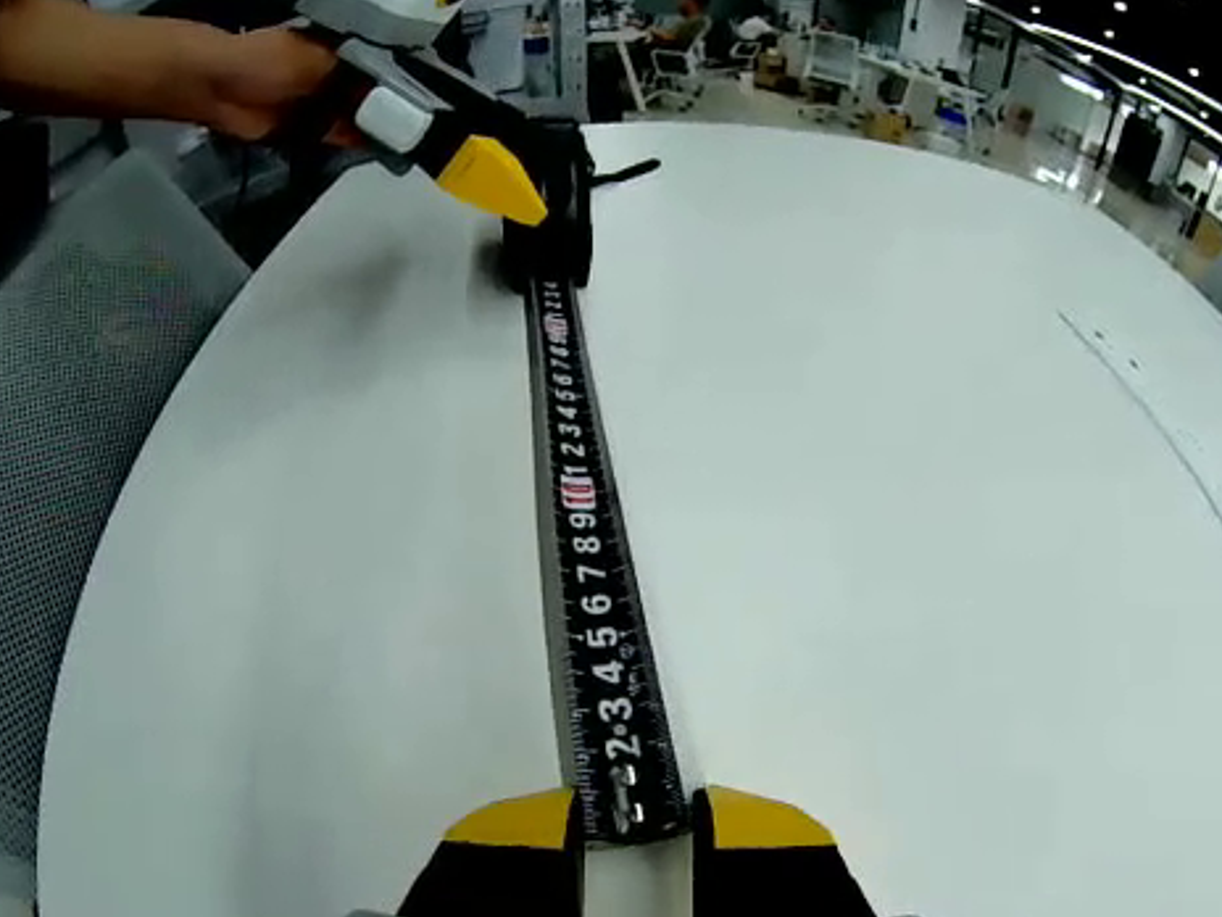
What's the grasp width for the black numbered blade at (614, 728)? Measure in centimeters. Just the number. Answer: 2.5
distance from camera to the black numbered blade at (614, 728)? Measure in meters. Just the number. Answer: 0.123
